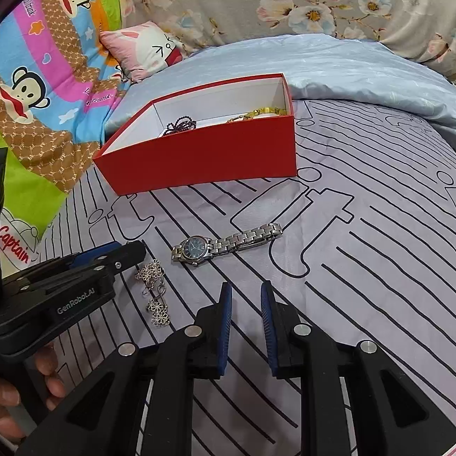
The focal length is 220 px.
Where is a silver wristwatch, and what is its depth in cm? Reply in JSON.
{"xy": [198, 249], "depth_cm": 17.2}
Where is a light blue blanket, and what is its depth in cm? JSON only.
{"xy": [320, 67], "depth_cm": 36.6}
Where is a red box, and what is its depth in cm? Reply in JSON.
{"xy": [137, 160], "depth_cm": 20.0}
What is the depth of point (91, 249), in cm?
15.6
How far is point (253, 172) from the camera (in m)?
0.207
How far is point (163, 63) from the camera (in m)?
0.694
